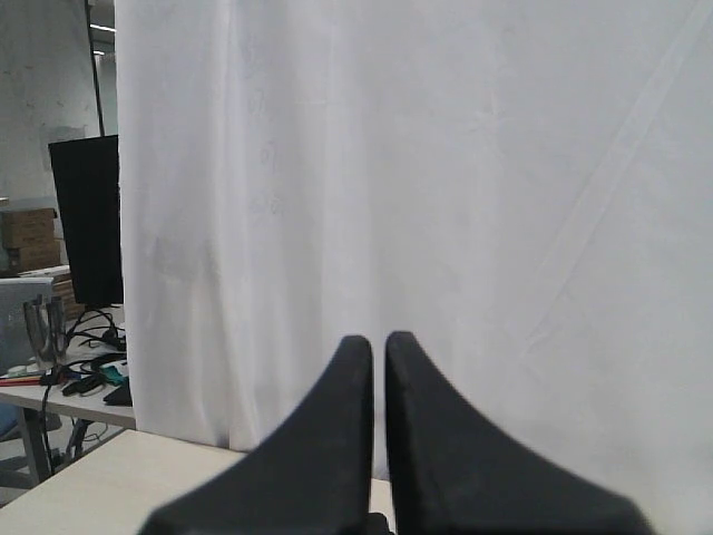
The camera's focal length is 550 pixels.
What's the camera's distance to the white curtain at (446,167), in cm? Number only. 70.5
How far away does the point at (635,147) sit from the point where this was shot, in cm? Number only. 61.9
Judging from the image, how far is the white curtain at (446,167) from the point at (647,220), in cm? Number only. 23.9
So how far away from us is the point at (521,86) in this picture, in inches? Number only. 25.8
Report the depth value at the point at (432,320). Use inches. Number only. 29.4
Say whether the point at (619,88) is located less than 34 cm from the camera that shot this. no
